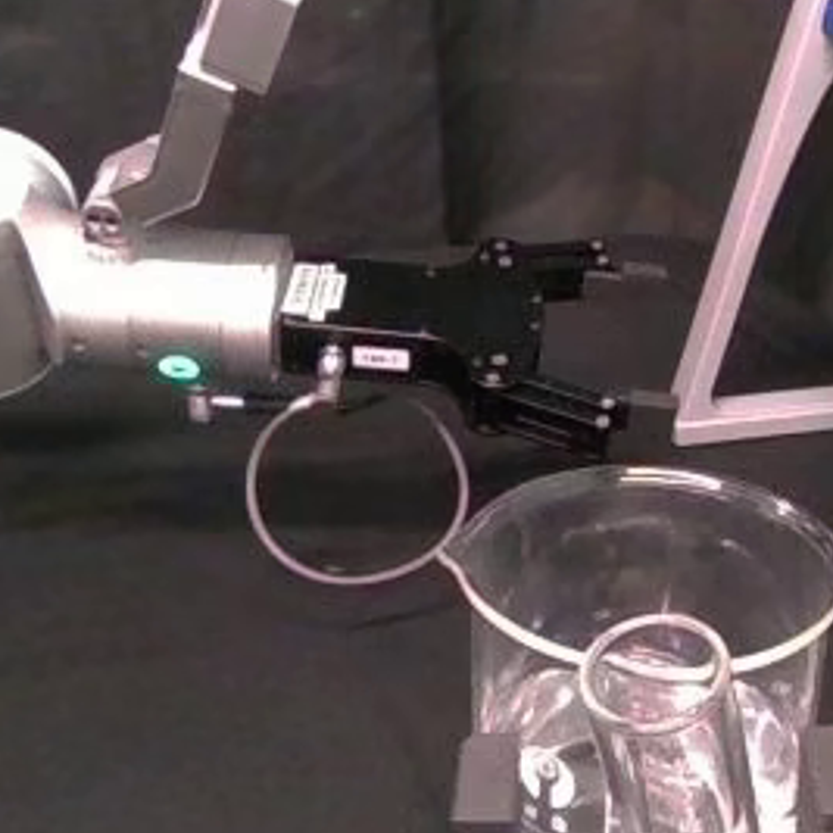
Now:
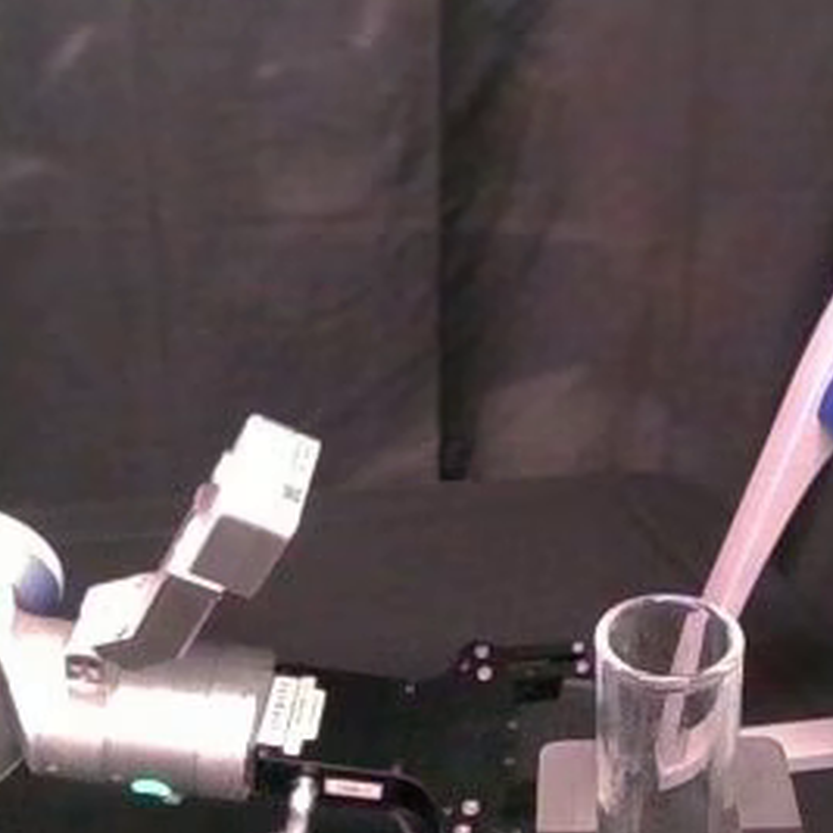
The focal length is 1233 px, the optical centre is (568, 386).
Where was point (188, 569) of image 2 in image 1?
[199, 64]
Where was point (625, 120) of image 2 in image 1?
out of view
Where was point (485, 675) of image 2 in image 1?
[506, 263]
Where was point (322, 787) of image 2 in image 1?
[350, 357]
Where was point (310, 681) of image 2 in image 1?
[330, 267]
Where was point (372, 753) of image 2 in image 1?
[397, 318]
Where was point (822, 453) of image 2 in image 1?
[828, 72]
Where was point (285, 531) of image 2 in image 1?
[292, 0]
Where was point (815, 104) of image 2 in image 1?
out of view
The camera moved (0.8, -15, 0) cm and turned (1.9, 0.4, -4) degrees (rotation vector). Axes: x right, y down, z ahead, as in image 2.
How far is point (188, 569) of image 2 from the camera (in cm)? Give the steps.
In image 1: (199, 64)
Lens distortion: small
With the camera's turn undone = (199, 64) rotated by (-1.9, -0.4, 4) degrees = (215, 82)
Parallax in y = 82 - 569 = -487 px
Pixels from centre = 82 - 386 = -304 px
Depth = (focal length · move down - pixels from centre · move ahead) / parallax = (1233 · (-15) - (-304) · 0) / (-487) = (-18495 - 0) / (-487) = -18495 / (-487) = 38.0 cm
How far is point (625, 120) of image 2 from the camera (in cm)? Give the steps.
In image 1: out of view, so can't triangulate
Depth ≈ 86.4 cm
